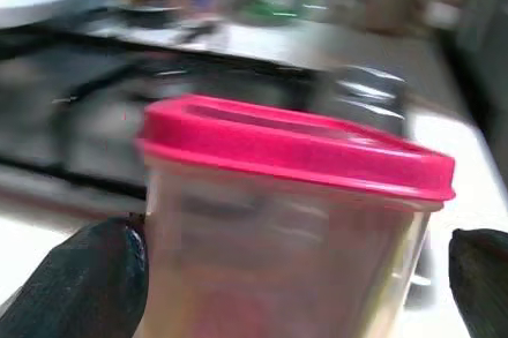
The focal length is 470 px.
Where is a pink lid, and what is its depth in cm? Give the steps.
Pixel: (293, 145)
Edge pixels: (145, 122), (454, 172)
Size in the image = √((454 - 145)² + (172 - 122)²) = 313 px
Actual size ≈ 6.0 cm
Depth = focal length × actual size / size in the image = 470 × 6.0 / 313 = 9.0 cm
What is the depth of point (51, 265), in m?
0.074
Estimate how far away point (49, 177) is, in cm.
21.1
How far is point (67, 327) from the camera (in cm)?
6.2
